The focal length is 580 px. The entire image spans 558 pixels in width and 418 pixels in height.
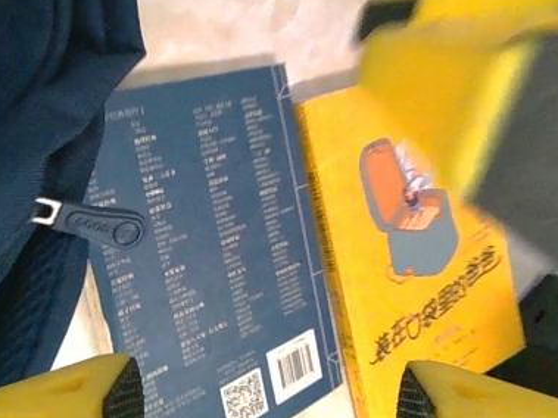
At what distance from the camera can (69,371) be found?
84mm

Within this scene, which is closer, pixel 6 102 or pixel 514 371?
pixel 6 102

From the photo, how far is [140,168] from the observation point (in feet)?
0.834

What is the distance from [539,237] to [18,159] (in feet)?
0.411

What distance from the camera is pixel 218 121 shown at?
0.914ft

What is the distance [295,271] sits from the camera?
312mm

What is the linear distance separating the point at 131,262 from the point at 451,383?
0.192 metres

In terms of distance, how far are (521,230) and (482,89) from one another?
0.032 meters

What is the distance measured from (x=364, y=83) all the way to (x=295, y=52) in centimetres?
19.4

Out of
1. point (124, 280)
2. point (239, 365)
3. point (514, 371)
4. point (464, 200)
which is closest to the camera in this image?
point (464, 200)

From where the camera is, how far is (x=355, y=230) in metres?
0.332

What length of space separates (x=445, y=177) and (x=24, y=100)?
11.6cm

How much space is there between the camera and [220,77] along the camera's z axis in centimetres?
27.8

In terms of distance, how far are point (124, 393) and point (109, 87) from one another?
12.3 centimetres

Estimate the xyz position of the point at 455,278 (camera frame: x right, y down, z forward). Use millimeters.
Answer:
(115, 45, 384)

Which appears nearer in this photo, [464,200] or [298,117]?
[464,200]

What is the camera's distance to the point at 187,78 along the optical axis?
0.267 meters

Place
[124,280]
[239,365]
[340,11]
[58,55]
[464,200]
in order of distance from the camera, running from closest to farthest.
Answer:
[464,200], [58,55], [124,280], [239,365], [340,11]

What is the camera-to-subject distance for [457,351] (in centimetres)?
38.8

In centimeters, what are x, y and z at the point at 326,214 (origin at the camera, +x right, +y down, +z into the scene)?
(2.6, 0.3, 32.0)

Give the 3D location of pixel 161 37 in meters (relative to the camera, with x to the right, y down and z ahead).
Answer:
(-0.056, -0.081, 0.269)

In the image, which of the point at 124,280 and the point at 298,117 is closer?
the point at 124,280

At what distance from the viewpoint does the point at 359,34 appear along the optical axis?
0.174 m
